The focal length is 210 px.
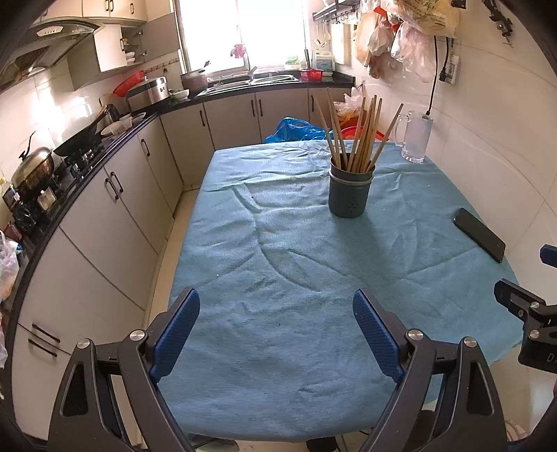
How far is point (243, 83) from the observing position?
4.623 ft

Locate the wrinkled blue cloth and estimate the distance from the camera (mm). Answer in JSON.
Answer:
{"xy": [279, 264], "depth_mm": 334}

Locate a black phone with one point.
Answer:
(479, 235)

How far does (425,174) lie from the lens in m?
0.49

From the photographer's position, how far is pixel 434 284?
0.906ft

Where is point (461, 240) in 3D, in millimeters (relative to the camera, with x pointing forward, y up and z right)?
(329, -18, 390)

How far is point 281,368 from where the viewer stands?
0.735ft

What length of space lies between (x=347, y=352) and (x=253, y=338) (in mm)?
123

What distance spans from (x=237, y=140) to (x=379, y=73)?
3.602 feet

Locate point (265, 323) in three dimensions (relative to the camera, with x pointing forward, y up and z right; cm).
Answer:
(26.9, -12.3, -1.5)

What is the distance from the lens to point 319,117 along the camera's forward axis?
139.0 cm

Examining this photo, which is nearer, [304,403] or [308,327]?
[304,403]

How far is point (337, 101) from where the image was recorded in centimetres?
129.1

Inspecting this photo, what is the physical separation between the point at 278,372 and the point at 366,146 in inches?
15.15

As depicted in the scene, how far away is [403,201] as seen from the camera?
418mm

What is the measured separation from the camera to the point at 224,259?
34.6cm

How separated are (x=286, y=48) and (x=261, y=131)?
938 millimetres

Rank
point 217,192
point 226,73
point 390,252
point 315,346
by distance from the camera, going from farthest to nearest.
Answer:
1. point 226,73
2. point 217,192
3. point 390,252
4. point 315,346

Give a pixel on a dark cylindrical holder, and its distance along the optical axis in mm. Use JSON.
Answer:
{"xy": [351, 193], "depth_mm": 349}

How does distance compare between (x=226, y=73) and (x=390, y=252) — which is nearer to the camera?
(x=390, y=252)

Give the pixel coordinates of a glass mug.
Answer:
(416, 137)

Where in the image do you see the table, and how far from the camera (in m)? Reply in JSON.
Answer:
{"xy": [244, 400], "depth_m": 0.196}
